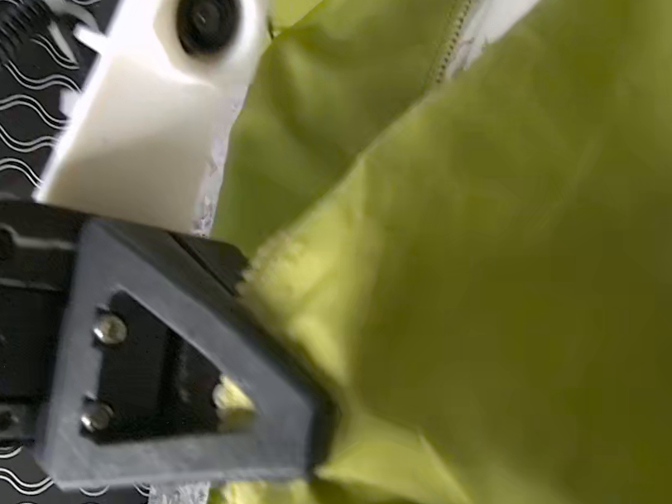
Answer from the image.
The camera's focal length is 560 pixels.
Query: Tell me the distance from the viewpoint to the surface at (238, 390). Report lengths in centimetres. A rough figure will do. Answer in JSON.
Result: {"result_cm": 10}
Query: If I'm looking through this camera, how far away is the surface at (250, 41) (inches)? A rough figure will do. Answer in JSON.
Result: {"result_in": 6}
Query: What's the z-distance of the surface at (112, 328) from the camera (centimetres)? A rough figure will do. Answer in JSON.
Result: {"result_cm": 12}
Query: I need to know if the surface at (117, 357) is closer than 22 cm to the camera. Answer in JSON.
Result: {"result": true}
